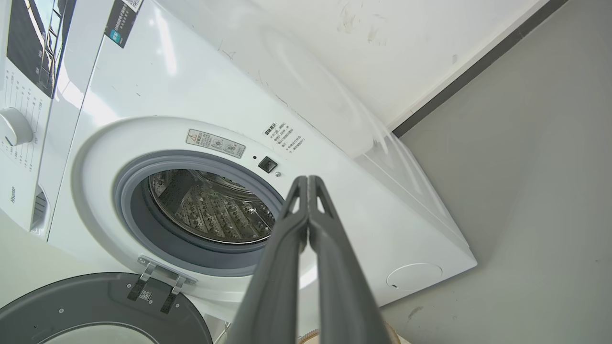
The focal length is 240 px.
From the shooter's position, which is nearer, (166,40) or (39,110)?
(166,40)

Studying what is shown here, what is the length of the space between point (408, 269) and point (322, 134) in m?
0.357

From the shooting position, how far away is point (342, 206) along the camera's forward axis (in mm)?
382

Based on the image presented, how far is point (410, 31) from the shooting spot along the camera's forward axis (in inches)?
28.97

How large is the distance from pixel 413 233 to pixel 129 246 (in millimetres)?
588

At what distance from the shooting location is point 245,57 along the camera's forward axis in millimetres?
297

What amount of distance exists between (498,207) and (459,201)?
0.303 feet

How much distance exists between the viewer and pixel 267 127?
307mm

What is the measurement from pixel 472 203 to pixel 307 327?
0.541m

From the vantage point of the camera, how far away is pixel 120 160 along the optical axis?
37.6 centimetres

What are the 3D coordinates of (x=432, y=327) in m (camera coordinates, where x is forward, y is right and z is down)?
(0.487, 0.270, 0.331)

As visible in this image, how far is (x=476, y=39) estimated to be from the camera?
0.729m

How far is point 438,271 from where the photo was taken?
0.486m

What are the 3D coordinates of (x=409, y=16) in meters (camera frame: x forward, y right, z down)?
(0.713, 0.322, -0.466)

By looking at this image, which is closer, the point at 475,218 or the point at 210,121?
the point at 210,121

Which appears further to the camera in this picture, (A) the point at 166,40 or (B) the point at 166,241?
(B) the point at 166,241

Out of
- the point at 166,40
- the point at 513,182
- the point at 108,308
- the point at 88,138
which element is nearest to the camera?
the point at 166,40

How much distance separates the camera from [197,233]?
0.621 m

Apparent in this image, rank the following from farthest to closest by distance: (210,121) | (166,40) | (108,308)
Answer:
(108,308) → (210,121) → (166,40)

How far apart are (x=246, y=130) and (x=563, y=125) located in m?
0.678

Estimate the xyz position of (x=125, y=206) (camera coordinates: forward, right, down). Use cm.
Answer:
(43.4, -33.0, 6.8)

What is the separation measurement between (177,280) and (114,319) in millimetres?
132

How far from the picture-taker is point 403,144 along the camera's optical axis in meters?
0.877
